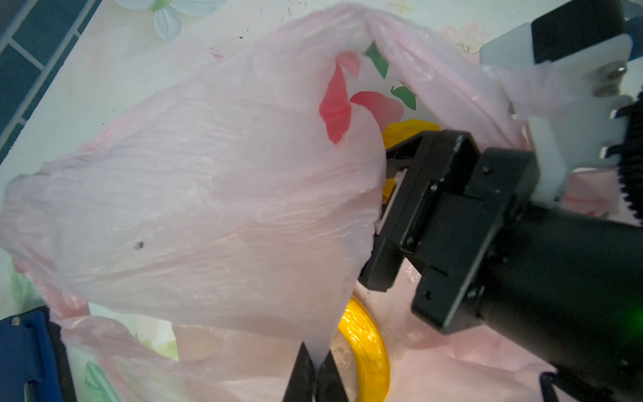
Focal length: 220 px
(1) Report the depth value at the surface at (451, 145). (in centimetres) No need to be exact.
Solution: Depth: 9 cm.
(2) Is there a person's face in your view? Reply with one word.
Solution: No
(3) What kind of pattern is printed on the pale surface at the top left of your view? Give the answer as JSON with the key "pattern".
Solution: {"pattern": "floral"}
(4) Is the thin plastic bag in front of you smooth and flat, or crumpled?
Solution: The plastic bag is crumpled.
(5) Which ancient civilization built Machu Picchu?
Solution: The Inca
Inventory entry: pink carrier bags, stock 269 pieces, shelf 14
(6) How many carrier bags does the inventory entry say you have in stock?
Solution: The entry lists 269 pieces in stock.
